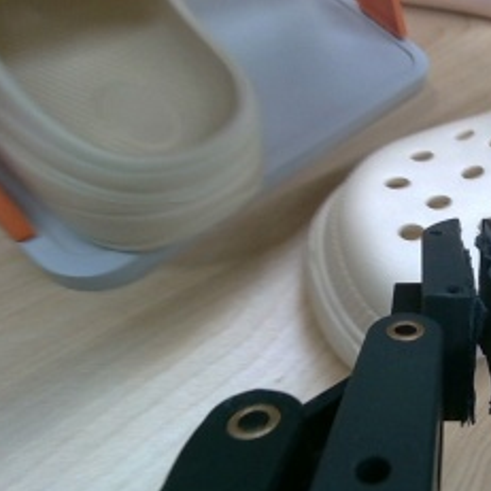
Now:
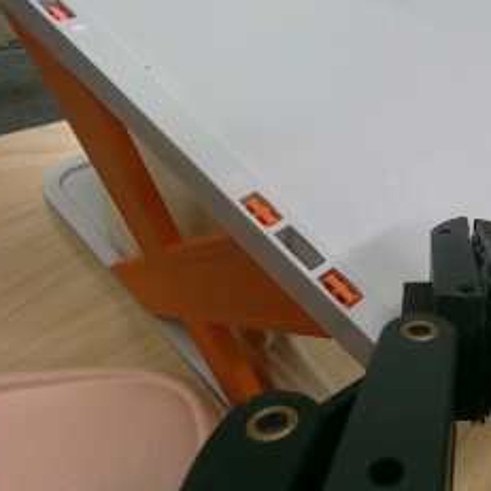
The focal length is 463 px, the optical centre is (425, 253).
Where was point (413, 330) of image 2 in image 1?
on the gripper
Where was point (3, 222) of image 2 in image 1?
out of view
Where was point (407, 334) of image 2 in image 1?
on the gripper
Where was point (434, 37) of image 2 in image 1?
out of view
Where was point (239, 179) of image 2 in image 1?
out of view
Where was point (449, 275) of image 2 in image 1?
on the gripper
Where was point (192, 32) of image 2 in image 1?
out of view
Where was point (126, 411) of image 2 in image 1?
out of view
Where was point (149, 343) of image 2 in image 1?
out of view
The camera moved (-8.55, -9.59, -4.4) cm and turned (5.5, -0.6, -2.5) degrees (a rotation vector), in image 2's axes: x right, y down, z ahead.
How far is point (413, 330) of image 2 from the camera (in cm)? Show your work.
In image 1: it moves with the camera, so can't triangulate
Depth ≈ 7.3 cm
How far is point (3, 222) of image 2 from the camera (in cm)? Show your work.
In image 1: out of view, so can't triangulate
Depth ≈ 25.9 cm
